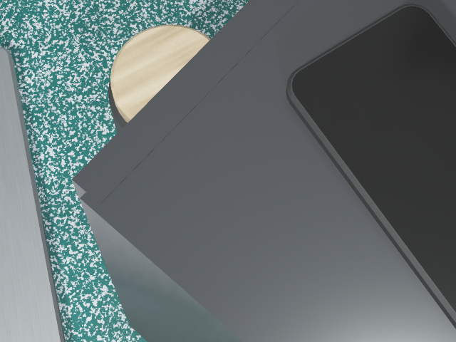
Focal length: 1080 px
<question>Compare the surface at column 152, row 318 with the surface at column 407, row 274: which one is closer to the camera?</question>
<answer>the surface at column 407, row 274</answer>
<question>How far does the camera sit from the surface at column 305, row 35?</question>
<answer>around 45.6 centimetres</answer>
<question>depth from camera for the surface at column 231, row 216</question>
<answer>around 42.9 centimetres</answer>
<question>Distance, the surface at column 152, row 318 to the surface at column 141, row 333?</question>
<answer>around 10.0 centimetres</answer>
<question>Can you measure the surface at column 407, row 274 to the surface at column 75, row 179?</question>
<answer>around 13.8 centimetres</answer>
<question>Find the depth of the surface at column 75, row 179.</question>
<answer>around 43.3 centimetres</answer>
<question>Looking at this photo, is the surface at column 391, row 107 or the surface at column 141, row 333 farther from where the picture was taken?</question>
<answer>the surface at column 141, row 333</answer>
